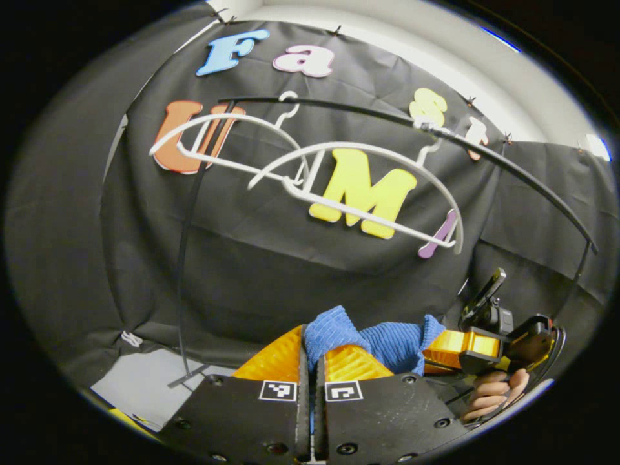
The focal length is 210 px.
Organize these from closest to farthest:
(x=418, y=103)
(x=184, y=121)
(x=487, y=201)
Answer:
(x=184, y=121), (x=418, y=103), (x=487, y=201)

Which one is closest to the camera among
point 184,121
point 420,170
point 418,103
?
point 420,170

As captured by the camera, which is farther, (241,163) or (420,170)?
(241,163)

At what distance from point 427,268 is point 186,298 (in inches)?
38.48

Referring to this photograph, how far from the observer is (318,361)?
8.6 cm

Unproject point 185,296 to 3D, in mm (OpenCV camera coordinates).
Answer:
(-474, 274, 647)

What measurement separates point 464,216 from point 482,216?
126 mm

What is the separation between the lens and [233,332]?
72.1cm

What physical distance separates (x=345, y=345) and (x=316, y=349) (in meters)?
0.019

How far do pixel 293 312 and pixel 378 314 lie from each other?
0.361 meters

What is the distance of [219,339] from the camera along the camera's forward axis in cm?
72.9

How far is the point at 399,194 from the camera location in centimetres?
64.1

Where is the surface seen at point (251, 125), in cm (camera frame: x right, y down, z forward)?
(-18.5, -38.3, 55.2)

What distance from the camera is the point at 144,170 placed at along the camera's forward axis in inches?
19.55

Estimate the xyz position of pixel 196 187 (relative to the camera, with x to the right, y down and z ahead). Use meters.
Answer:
(-0.256, -0.116, 0.406)

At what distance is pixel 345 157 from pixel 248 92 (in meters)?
0.427

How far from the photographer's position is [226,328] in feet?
2.332

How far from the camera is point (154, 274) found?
0.632m

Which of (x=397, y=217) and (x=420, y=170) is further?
(x=397, y=217)

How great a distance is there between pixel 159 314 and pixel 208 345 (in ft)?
0.926

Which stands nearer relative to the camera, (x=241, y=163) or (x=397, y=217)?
(x=241, y=163)

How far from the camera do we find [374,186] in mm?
630

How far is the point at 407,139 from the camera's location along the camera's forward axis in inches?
24.18
